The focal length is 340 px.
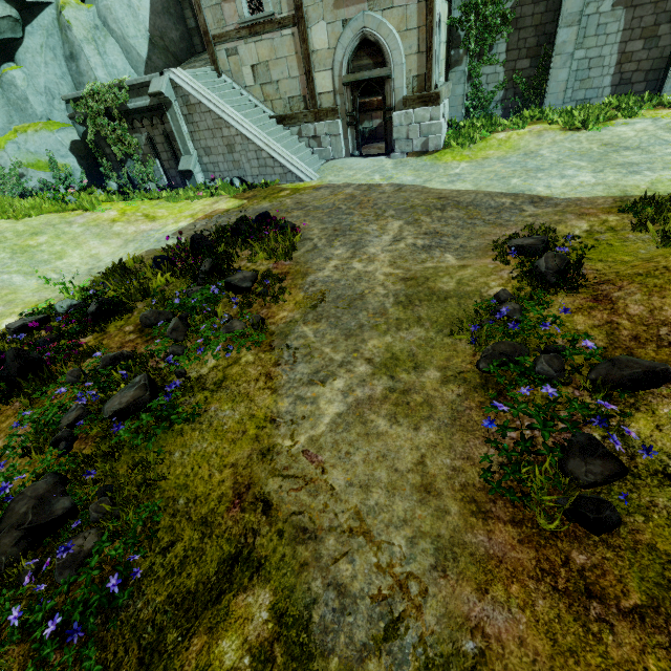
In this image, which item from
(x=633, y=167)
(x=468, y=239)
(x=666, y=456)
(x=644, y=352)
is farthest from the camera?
(x=633, y=167)

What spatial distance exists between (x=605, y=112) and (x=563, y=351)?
1209 centimetres

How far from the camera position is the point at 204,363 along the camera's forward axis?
15.3ft

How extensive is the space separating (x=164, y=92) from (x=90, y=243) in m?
6.02

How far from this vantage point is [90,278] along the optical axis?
8320mm

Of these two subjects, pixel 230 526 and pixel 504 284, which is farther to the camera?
pixel 504 284

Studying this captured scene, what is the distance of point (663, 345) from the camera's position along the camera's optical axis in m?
3.41

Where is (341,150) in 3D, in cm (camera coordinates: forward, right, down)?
(1329, 23, -733)

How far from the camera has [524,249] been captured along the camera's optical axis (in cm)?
570

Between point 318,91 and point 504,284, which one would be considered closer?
point 504,284

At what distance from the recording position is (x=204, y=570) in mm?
2646

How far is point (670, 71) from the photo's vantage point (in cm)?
1170

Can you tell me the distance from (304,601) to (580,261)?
5260 millimetres

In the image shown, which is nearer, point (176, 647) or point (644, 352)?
point (176, 647)

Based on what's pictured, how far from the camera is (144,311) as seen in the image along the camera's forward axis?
6168mm

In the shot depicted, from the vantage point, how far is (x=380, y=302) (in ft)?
17.3

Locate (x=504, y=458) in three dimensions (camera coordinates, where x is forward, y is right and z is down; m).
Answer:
(2.85, 1.44, 1.05)

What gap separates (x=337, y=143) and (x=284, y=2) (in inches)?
176

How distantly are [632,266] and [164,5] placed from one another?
856 inches

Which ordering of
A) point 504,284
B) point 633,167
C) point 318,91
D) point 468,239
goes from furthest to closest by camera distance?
point 318,91 → point 633,167 → point 468,239 → point 504,284

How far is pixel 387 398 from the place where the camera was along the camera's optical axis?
147 inches

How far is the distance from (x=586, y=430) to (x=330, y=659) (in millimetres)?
2663

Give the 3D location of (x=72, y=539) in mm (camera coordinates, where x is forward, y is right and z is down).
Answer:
(2883, -2257, 1752)
